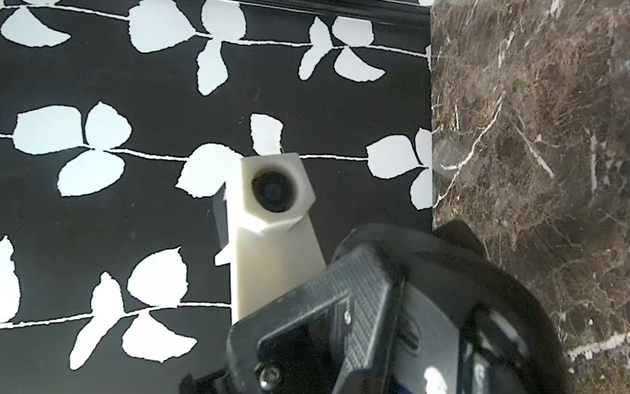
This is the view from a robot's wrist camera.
Operator: How far away from the viewer does the spot at (x=143, y=170) sit? Spell it out.
Robot: Seventy-four centimetres
Operator: what is distance of the spot at (x=217, y=51) to the camera
Spell it out.
Robot: Seventy-eight centimetres
Operator: which is nearer, the spot at (x=579, y=316) or the spot at (x=93, y=283)
Robot: The spot at (x=579, y=316)
Operator: Give me the range from the camera to the spot at (x=491, y=366). Spell it out.
Robot: Nine centimetres
Operator: Which is closer to where the photo was taken from, the spot at (x=186, y=27) or the spot at (x=357, y=298)?
Robot: The spot at (x=357, y=298)
Operator: Say how far the spot at (x=186, y=27) is from the spot at (x=357, y=298). Spell it out.
Robot: Seventy-six centimetres
Operator: Between the spot at (x=491, y=366) and the spot at (x=217, y=51), how far is it? Spell it out.
Robot: Seventy-seven centimetres
